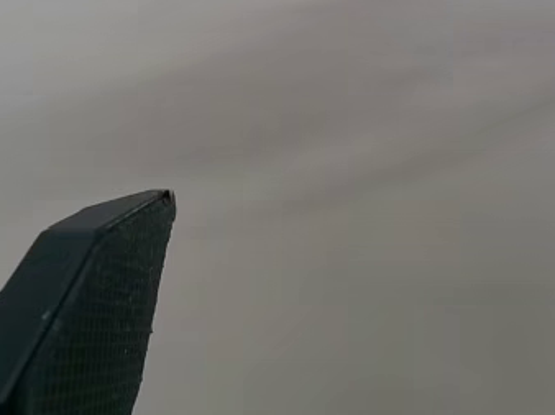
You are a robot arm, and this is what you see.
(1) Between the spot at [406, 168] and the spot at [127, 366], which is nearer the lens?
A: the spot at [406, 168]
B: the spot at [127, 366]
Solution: B
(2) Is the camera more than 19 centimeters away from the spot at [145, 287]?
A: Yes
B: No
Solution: B
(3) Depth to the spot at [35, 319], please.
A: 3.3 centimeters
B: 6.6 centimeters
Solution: B
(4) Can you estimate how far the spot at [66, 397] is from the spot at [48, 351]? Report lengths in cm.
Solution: 0.6 centimeters.
